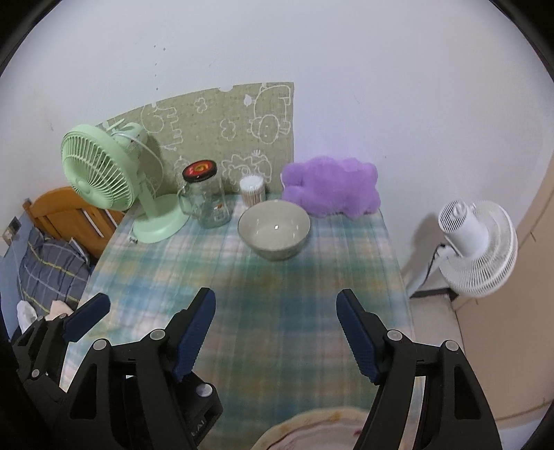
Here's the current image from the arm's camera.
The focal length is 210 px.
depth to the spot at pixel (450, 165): 16 inches
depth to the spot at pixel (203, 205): 16 inches
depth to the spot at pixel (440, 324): 34 inches
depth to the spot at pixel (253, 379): 10 inches
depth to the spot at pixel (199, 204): 16 inches
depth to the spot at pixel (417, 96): 12 inches
